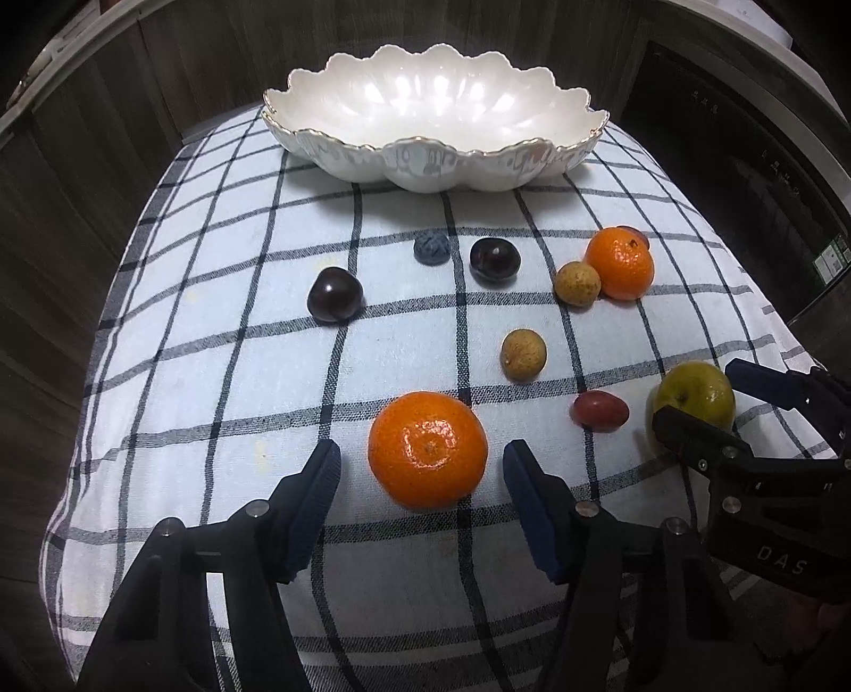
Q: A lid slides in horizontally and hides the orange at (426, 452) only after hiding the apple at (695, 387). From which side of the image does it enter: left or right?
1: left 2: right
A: 2
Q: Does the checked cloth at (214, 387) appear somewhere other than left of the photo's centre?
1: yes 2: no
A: 2
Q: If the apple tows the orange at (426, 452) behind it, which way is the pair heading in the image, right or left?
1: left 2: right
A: 2
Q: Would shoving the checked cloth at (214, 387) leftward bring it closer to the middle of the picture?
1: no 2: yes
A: 1
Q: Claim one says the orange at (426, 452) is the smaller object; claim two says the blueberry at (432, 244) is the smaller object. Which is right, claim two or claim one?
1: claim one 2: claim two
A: 2
